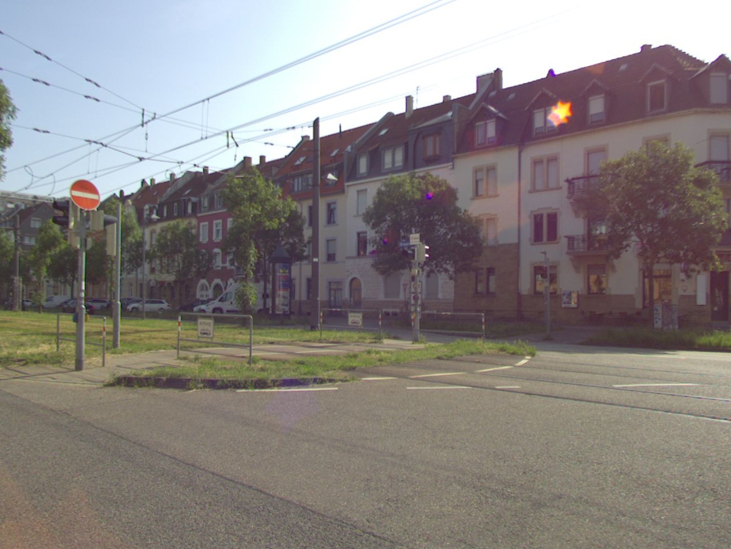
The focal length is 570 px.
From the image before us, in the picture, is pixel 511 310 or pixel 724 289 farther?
pixel 511 310

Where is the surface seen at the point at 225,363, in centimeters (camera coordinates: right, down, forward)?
(-269, 166, 1072)

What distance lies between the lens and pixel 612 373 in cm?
1040

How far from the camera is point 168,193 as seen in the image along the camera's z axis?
75.8 metres

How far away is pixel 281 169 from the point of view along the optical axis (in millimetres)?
59391

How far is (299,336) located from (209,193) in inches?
1933

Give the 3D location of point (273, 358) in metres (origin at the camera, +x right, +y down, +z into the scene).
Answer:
(-2.02, 1.78, 12.33)

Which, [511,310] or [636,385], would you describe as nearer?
[636,385]

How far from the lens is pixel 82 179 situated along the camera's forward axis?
10599 millimetres

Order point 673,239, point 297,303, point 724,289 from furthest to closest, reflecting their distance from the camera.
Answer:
point 297,303
point 724,289
point 673,239

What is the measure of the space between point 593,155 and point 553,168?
254cm

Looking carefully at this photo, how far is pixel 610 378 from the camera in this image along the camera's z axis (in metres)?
9.76

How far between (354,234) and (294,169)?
1225 centimetres

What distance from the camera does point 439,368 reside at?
36.4 feet

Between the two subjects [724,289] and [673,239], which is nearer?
[673,239]

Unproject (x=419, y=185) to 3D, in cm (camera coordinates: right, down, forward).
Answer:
(322, -525, 3486)

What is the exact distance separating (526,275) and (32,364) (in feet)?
107

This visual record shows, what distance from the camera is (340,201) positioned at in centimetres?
5003

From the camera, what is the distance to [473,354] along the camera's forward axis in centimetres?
1391

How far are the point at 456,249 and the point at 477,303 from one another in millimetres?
9504

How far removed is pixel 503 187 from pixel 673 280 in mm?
12089

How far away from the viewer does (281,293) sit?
3894 centimetres

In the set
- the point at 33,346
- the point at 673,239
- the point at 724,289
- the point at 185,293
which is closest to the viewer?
the point at 33,346
